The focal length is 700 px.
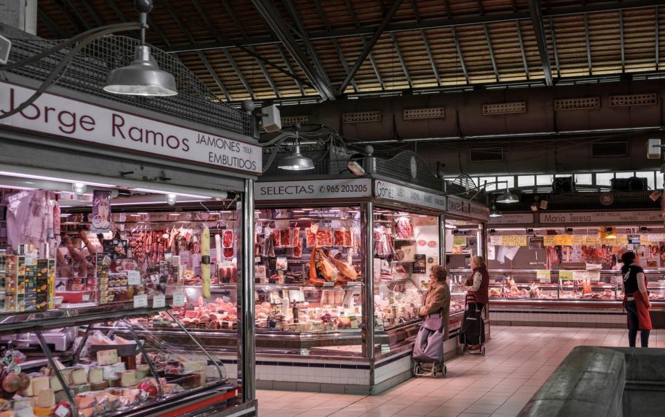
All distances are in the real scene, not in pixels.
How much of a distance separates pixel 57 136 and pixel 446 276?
7361 millimetres

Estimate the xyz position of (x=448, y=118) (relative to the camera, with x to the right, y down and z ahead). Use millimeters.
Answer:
(1800, -1402, 10883)

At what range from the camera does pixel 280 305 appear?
925cm

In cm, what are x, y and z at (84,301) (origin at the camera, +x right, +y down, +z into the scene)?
(-173, 65, 491)

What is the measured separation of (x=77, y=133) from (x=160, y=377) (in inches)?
75.8

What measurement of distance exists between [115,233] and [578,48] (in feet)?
28.5

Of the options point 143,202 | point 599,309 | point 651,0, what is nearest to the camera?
point 143,202

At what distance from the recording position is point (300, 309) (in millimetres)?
9211

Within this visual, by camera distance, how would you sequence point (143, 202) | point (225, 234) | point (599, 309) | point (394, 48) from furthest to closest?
1. point (599, 309)
2. point (394, 48)
3. point (225, 234)
4. point (143, 202)

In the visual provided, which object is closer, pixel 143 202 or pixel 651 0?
pixel 143 202

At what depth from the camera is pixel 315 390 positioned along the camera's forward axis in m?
8.73

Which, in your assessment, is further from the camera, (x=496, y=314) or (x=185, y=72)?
(x=496, y=314)

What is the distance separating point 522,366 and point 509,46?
17.8 ft

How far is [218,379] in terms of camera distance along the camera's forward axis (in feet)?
17.7

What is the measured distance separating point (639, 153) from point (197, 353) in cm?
1033

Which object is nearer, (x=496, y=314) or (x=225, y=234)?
(x=225, y=234)

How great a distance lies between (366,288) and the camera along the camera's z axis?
8.70 metres

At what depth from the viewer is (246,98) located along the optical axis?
14.4 meters

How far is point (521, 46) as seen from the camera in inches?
476

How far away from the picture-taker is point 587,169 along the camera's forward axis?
519 inches

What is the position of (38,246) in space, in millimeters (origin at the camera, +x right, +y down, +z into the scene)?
(-1904, 244, 4543)

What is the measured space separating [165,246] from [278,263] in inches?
74.9

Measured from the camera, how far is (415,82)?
13.4 m
